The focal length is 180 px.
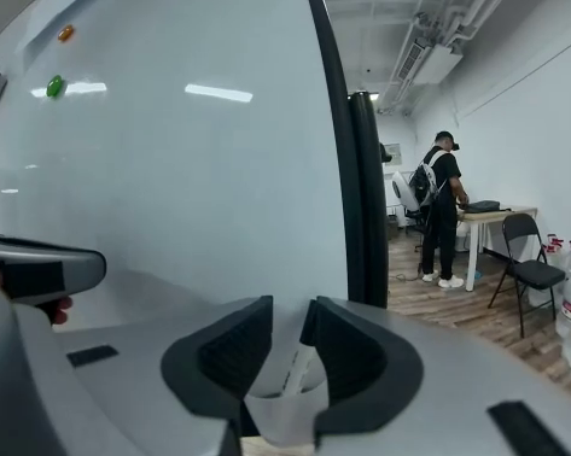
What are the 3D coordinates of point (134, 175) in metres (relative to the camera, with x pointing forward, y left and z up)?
(0.132, 0.135, 0.043)

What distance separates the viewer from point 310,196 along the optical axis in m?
0.157

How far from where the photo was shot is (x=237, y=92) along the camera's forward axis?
13.5 centimetres

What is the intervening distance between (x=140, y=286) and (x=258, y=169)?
0.497 feet

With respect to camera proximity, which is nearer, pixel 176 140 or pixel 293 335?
pixel 176 140

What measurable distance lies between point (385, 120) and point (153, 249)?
5.421 meters

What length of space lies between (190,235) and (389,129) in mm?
5325

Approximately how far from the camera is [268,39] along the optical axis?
129 millimetres

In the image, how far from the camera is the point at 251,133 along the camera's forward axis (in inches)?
5.61

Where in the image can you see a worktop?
(493, 216)

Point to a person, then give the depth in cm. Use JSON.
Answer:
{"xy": [441, 205], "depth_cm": 157.0}

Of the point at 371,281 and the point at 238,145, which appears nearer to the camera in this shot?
the point at 238,145

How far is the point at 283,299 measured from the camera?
0.542 feet

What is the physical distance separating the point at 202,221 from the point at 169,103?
0.374ft

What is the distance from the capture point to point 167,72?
121 mm

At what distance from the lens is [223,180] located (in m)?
0.145

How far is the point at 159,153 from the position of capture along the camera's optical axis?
133mm

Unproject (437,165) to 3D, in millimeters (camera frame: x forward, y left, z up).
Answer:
(1518, -1627, 629)

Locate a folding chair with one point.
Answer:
(529, 259)
